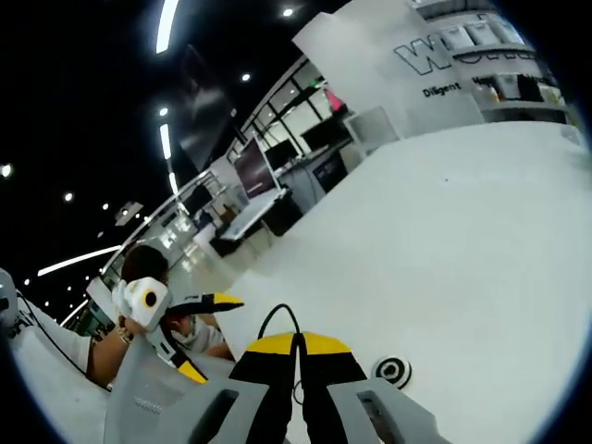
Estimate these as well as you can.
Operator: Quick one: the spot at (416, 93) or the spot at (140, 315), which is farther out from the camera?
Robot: The spot at (416, 93) is the more distant one.
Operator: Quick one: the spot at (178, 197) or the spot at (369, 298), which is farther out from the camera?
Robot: The spot at (178, 197) is the more distant one.
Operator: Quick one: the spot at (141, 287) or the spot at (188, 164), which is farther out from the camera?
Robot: The spot at (188, 164) is the more distant one.
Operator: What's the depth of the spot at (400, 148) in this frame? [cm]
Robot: About 77.5 cm.
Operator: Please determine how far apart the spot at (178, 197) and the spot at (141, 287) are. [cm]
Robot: The distance is about 568.7 cm.
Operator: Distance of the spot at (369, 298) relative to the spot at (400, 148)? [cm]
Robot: It comes to 81.7 cm.
